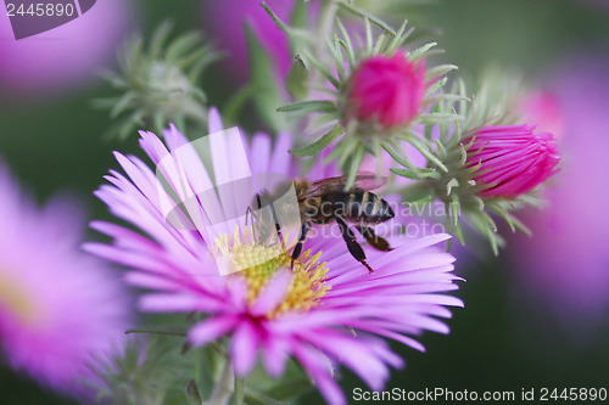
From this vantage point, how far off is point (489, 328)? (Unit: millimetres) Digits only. 134
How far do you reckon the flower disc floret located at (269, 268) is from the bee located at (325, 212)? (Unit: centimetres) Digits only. 0.7
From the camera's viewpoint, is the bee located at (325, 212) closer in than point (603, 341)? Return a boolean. True
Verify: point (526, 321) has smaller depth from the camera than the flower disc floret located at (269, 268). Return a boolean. False
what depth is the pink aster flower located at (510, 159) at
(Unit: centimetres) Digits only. 9.1
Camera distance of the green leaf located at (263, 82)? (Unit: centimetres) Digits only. 11.1
